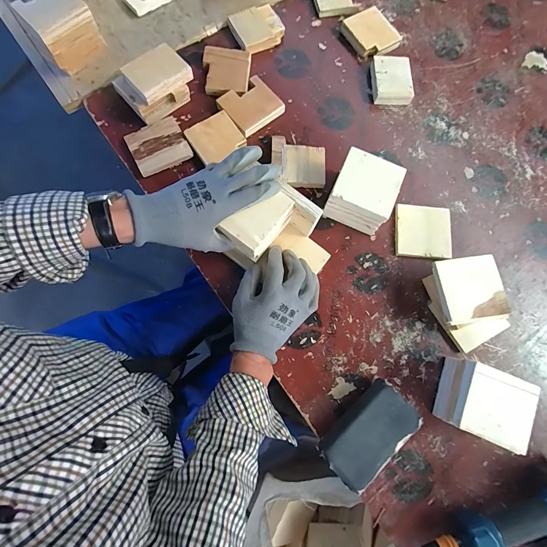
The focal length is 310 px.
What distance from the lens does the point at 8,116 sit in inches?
46.67

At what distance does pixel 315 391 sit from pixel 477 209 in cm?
41.9

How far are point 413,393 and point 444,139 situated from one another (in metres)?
0.450

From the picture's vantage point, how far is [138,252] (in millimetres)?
1205

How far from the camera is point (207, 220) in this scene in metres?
0.391

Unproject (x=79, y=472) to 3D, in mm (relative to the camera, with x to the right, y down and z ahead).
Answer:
(-148, 152, 236)

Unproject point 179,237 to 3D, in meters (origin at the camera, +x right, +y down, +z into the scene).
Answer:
(-0.118, -0.046, 0.389)

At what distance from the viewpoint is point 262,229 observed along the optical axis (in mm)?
410

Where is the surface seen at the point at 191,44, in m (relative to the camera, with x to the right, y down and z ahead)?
(-0.155, -0.435, 0.586)

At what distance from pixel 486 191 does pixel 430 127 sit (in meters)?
0.154

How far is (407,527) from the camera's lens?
428 millimetres

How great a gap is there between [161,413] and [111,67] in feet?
1.978

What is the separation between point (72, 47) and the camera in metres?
0.511

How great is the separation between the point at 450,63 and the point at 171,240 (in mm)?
638

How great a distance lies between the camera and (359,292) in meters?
0.498

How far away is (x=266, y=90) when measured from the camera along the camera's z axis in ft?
1.786

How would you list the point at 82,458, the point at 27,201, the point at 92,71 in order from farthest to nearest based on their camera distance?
the point at 92,71 > the point at 27,201 > the point at 82,458

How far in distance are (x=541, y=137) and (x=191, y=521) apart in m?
0.806

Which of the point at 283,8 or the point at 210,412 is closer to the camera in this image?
the point at 210,412

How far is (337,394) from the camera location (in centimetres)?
46.2

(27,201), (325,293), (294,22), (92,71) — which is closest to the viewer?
(27,201)

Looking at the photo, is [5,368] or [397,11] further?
[397,11]

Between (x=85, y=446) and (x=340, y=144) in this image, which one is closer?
(x=85, y=446)
